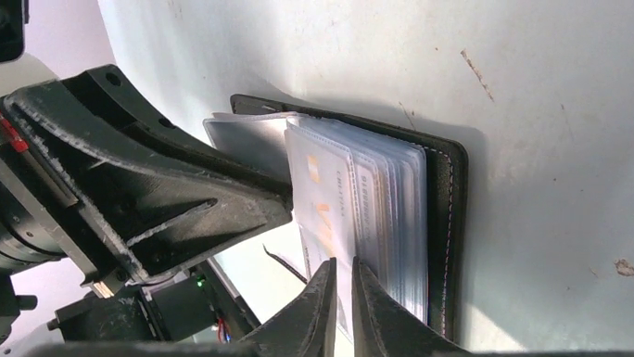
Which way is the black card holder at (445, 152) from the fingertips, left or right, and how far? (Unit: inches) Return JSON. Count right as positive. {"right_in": 1.2}
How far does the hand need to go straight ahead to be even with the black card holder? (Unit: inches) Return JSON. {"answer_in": 0.3}
